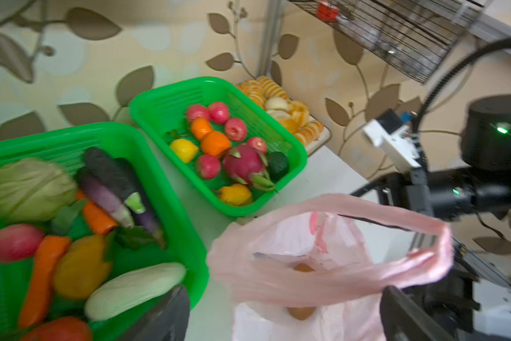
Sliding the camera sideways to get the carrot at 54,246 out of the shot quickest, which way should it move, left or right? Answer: Right
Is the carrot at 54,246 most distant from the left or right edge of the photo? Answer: Right
